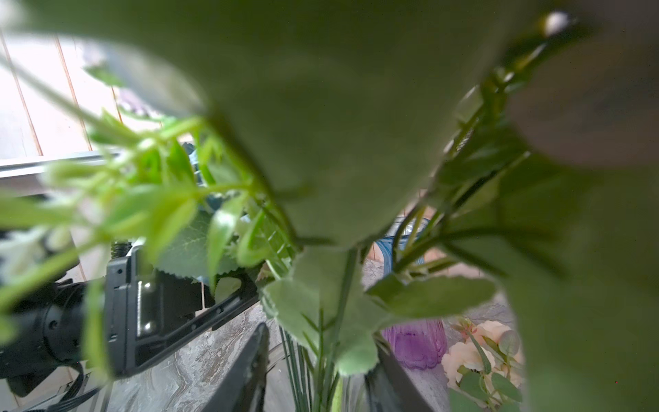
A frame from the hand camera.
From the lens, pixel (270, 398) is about 37.6 cm away.
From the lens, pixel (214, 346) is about 51.8 cm away.
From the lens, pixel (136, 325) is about 12.8 cm away.
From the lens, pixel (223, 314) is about 14.3 cm away.
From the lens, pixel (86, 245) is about 7.0 cm away.
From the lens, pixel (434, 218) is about 6.6 cm away.
